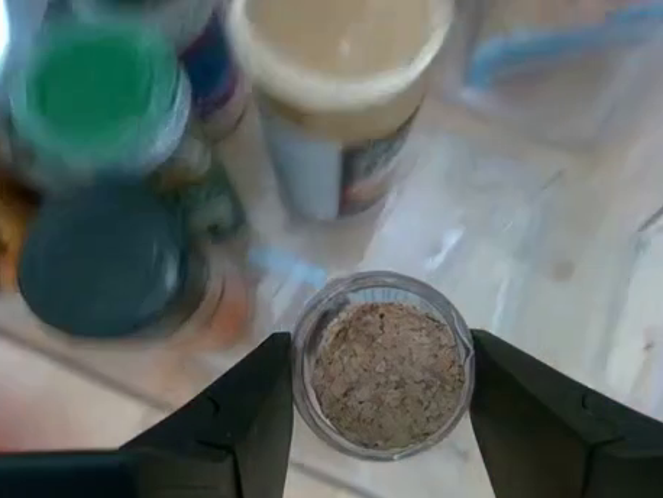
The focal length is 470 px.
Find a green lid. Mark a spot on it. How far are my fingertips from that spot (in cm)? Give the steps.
Where the fingertips would meet: pixel (374, 347), depth ≈ 11.0 cm
Green lid: pixel (93, 93), depth ≈ 12.5 cm
Ahead = object depth − fingertip depth = 12.5 − 11.0 = 1.5 cm
Right of the fingertips ≈ -7.4 cm
Down from the fingertips ≈ -6.5 cm
Total distance = √(ahead² + right² + down²) = √(1.5² + (-7.4)² + (-6.5)²) = 10.0 cm
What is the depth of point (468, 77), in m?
0.25
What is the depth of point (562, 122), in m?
0.25
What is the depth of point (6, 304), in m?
0.23
